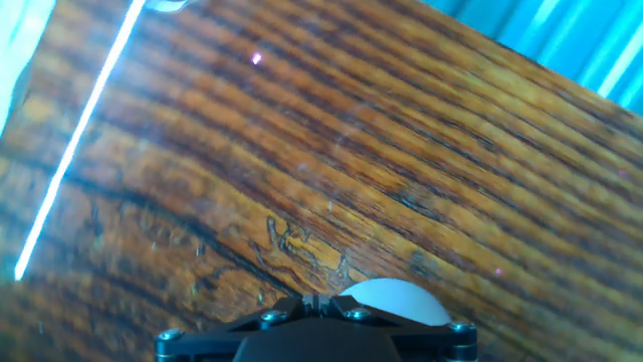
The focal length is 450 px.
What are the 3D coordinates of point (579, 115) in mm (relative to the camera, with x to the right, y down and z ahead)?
(216, -52, 388)

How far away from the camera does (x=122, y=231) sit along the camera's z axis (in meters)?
0.44

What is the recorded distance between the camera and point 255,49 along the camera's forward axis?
15.88 inches

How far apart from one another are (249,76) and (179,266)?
0.19 m

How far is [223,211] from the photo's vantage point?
426 mm

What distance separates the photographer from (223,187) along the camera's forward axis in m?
0.42

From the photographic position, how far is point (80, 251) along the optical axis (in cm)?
44.3

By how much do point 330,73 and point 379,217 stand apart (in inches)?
5.38

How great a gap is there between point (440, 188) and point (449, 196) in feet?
0.04

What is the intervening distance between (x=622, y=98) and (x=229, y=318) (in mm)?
401

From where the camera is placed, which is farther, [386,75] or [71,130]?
[71,130]

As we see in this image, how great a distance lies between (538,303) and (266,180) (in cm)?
27.1

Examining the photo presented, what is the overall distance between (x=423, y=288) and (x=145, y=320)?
271 mm

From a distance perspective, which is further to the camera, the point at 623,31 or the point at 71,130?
the point at 71,130

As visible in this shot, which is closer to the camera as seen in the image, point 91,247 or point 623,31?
point 623,31

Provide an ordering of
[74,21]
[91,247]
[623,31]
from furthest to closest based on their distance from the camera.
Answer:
1. [91,247]
2. [74,21]
3. [623,31]

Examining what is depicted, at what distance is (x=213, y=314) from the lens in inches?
17.34

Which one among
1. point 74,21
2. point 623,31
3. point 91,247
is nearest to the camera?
point 623,31

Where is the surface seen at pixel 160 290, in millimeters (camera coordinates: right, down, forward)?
(-159, 110, 442)

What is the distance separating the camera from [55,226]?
0.44 meters

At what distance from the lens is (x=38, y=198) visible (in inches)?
17.30

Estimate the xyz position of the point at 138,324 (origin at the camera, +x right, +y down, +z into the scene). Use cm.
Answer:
(-18.3, 14.5, 44.8)

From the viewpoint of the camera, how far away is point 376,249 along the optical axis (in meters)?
0.42
